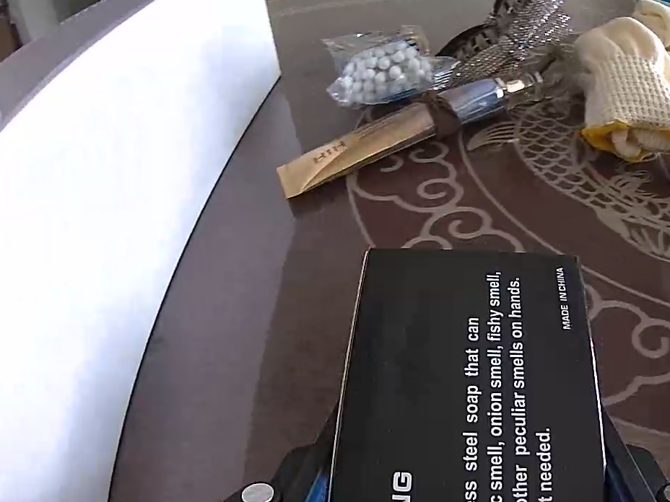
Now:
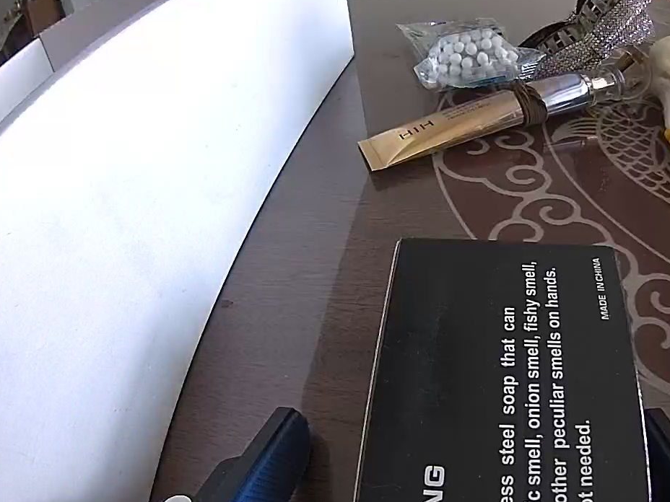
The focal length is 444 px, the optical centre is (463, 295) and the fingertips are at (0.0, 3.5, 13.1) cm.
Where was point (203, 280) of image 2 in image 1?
[136, 321]
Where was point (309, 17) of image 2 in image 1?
[230, 43]
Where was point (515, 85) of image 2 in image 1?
[426, 97]
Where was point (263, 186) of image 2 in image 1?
[190, 219]
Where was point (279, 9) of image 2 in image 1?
[202, 38]
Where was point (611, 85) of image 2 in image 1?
[529, 86]
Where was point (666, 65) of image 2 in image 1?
[586, 61]
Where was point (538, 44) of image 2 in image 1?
[457, 50]
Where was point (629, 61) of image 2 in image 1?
[550, 60]
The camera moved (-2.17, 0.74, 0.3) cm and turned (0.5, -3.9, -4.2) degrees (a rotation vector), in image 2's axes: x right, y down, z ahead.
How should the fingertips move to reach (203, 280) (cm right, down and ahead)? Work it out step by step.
In image 1: (136, 321)
Lens distortion: too large to triangulate
Depth: about 13.7 cm
Right of the camera: about -9.1 cm
Down from the camera: about -0.5 cm
From the fingertips = (right, down, depth) - fingertips = (-9.1, -0.5, 13.7) - (0.0, 3.5, 13.1) = (-9.1, -4.0, 0.6) cm
Between the fingers? no
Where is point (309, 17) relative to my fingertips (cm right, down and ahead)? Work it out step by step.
In image 1: (230, 43)
Lens distortion: too large to triangulate
Depth: about 19.8 cm
Right of the camera: about -8.5 cm
Down from the camera: about -15.2 cm
From the fingertips = (right, down, depth) - fingertips = (-8.5, -15.2, 19.8) - (0.0, 3.5, 13.1) = (-8.5, -18.7, 6.7) cm
Between the fingers? no
